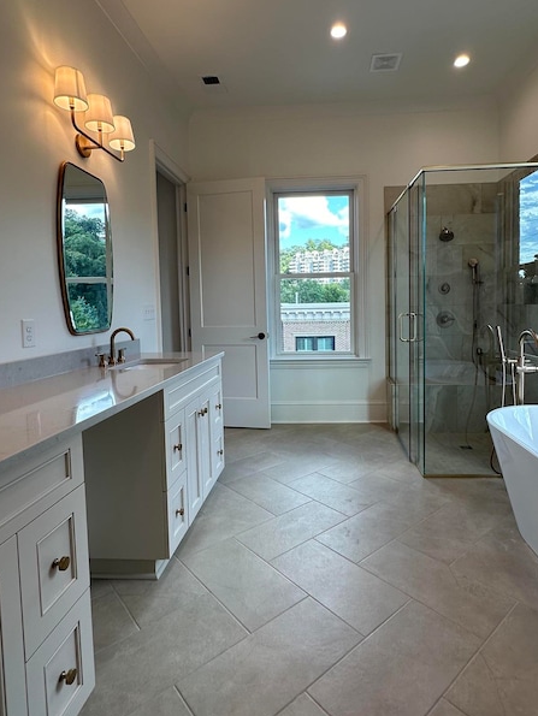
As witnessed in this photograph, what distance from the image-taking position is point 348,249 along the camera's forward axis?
3.84m

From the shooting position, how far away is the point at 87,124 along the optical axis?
2.03 meters

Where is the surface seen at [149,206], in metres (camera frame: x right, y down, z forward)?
(-0.85, -1.12, 2.88)

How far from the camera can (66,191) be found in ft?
6.31

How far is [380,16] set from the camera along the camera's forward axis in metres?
2.31

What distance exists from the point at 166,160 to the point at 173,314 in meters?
1.42

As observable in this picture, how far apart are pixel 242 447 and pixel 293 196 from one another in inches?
95.5

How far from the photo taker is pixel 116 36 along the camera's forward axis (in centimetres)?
237

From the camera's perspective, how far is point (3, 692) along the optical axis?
882mm

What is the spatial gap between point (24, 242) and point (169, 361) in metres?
1.01

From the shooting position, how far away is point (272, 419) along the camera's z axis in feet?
13.3

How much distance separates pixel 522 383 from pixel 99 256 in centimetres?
276

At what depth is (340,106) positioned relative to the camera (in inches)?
138

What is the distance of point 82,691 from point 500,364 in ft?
10.5

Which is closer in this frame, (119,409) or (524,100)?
(119,409)

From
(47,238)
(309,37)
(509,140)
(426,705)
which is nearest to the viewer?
(426,705)

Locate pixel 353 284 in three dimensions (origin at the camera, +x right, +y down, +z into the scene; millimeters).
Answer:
(846, -742, 3839)

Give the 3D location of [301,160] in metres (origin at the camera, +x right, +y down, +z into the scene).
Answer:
(0.32, -1.89, 3.64)

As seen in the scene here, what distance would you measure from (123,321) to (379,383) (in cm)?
244

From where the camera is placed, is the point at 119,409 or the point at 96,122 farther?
the point at 96,122

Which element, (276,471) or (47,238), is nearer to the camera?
(47,238)

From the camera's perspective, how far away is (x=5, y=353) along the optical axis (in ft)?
5.25

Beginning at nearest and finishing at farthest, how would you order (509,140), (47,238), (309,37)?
(47,238)
(309,37)
(509,140)
